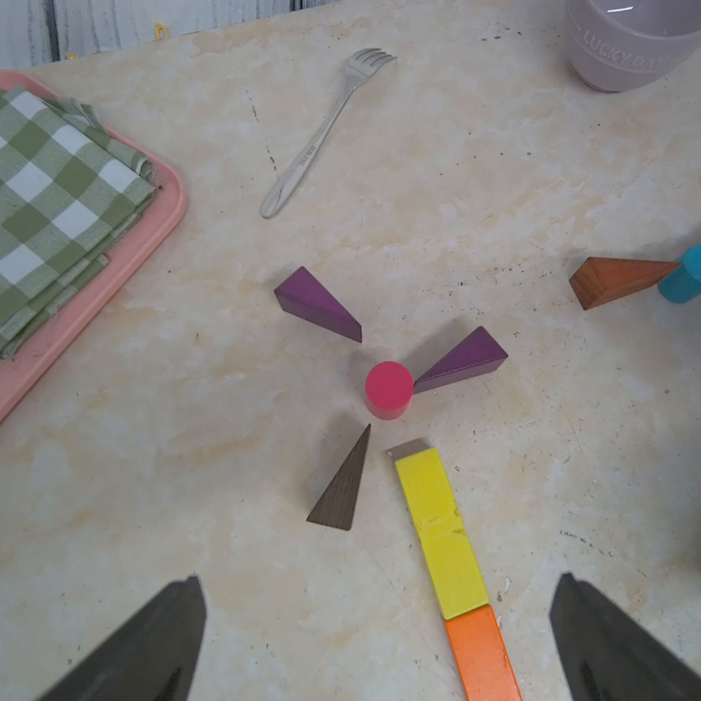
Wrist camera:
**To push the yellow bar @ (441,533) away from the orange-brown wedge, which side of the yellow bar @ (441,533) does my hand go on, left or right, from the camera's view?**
Right

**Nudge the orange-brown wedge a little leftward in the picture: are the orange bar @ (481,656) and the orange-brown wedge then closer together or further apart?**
Closer together

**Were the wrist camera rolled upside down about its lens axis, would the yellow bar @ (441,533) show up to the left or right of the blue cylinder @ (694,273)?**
Right

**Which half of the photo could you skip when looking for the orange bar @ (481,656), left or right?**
Left

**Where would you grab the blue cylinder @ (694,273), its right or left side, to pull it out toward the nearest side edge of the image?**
Right

